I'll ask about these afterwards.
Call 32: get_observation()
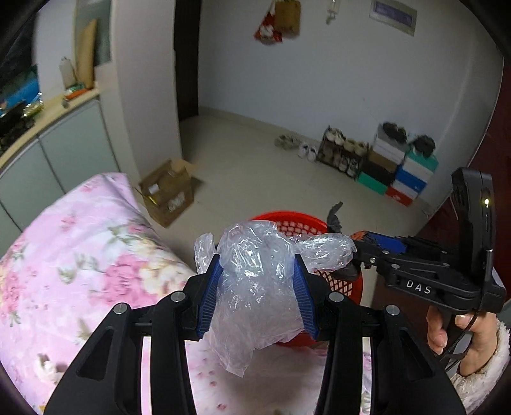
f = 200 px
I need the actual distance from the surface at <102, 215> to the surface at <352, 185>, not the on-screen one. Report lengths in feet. Roughly 5 feet.
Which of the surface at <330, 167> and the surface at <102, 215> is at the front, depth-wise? The surface at <102, 215>.
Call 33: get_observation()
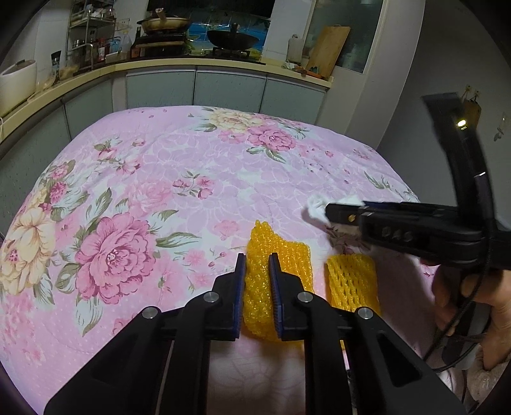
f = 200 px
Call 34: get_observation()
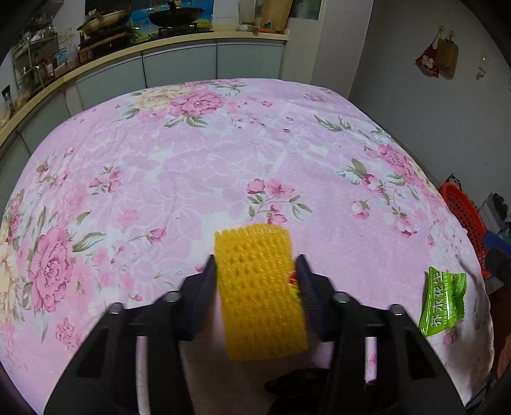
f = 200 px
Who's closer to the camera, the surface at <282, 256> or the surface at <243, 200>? The surface at <282, 256>.
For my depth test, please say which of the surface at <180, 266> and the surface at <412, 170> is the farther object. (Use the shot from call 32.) The surface at <412, 170>.
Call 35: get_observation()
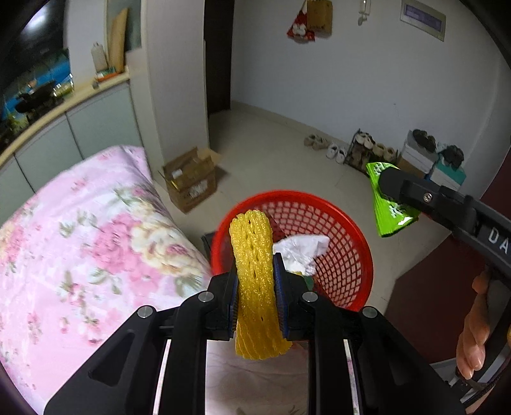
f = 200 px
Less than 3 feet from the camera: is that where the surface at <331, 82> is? No.
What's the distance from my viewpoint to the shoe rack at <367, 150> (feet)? Roughly 4 feet.
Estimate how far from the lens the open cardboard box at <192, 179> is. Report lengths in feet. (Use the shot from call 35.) Roughly 3 feet.
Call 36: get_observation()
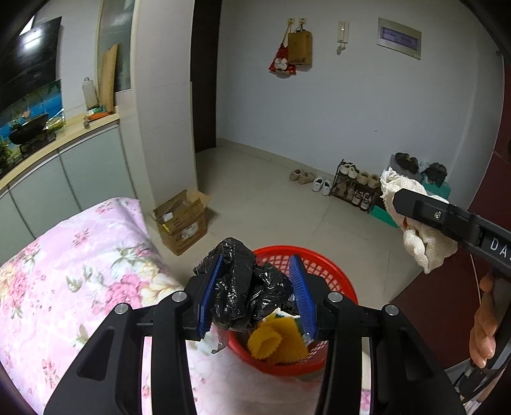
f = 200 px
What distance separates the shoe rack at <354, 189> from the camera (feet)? Roughly 5 feet.
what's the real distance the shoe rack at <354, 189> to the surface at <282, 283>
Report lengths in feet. Roughly 5 feet.
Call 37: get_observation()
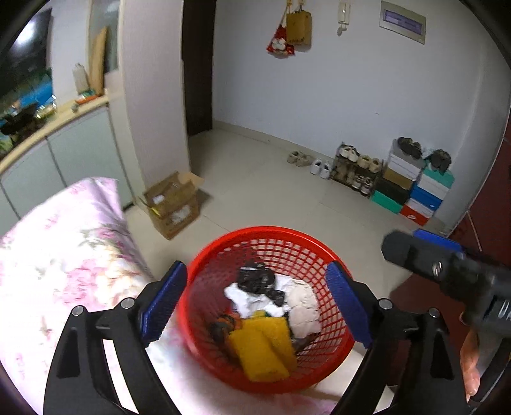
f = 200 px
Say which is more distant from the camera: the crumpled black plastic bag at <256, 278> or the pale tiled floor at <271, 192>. The pale tiled floor.
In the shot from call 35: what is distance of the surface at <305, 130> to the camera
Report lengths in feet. Roughly 6 feet.
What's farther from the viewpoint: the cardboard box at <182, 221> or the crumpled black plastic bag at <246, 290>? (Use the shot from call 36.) The cardboard box.
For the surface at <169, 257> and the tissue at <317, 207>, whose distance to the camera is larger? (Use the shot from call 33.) The tissue at <317, 207>.
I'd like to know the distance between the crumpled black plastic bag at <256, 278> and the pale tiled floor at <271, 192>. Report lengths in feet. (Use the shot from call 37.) Roughly 4 feet.
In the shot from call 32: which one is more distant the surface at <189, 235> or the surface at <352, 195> The surface at <352, 195>.
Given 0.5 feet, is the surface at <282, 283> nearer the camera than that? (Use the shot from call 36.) Yes.
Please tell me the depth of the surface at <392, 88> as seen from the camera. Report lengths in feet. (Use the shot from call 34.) Roughly 4 feet.
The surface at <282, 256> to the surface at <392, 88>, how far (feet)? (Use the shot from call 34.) Roughly 8 feet.
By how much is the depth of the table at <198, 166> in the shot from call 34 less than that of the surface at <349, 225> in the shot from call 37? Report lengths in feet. 3 feet.
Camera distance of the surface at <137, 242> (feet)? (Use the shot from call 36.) Roughly 1 foot.
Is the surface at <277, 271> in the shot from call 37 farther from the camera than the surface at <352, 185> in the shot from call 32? No.
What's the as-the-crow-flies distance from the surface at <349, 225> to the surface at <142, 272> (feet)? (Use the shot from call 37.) Roughly 4 feet.
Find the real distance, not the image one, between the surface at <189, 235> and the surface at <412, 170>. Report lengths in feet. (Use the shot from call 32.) Roughly 6 feet.
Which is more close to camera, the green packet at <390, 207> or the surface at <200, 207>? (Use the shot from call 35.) The green packet at <390, 207>.
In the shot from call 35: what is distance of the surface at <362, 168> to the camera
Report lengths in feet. Roughly 5 feet.
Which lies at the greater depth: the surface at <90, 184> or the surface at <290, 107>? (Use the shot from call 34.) The surface at <290, 107>.
